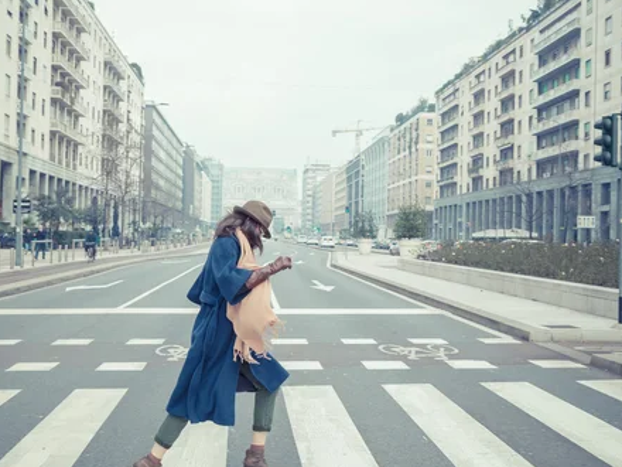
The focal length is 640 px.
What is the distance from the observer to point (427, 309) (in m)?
13.7

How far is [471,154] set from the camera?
76.2 meters

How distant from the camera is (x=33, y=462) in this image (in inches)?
161

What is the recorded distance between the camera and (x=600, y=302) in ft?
38.3

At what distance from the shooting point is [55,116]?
5339 centimetres

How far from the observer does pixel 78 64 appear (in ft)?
196

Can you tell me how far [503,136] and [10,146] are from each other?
47616 millimetres

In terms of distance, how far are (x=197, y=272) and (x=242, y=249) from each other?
74.1ft

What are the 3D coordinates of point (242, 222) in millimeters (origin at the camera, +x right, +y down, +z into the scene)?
(-422, -65, 3873)

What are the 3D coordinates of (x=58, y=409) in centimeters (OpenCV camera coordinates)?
(-216, 151, 534)

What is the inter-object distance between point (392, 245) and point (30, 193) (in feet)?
110

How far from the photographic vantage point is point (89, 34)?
63442mm

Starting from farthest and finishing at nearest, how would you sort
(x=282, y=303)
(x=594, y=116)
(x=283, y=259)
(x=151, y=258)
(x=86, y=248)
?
(x=594, y=116)
(x=151, y=258)
(x=86, y=248)
(x=282, y=303)
(x=283, y=259)

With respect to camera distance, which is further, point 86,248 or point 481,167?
point 481,167

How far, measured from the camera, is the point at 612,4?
47.9m

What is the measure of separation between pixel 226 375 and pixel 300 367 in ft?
12.2

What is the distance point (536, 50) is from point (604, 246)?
48727mm

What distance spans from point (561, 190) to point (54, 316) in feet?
164

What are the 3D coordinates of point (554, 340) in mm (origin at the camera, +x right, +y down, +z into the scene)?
(3474, 1525, 9349)

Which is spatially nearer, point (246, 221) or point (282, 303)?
point (246, 221)

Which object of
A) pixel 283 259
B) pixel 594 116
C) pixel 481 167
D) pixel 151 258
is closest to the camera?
pixel 283 259

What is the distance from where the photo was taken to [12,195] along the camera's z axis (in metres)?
45.1

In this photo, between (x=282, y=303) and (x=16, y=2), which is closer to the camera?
(x=282, y=303)
